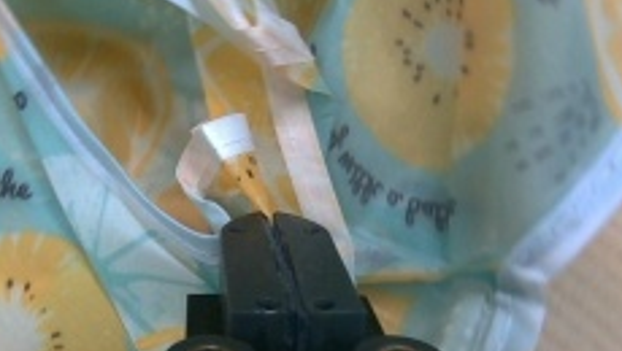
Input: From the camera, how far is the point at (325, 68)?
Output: 12.1 cm
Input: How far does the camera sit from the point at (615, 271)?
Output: 13.8 cm
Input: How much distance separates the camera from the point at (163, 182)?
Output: 11.0 cm
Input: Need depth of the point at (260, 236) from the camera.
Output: 9.5 cm
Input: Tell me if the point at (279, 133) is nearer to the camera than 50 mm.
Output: no
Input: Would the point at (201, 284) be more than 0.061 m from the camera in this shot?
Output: yes
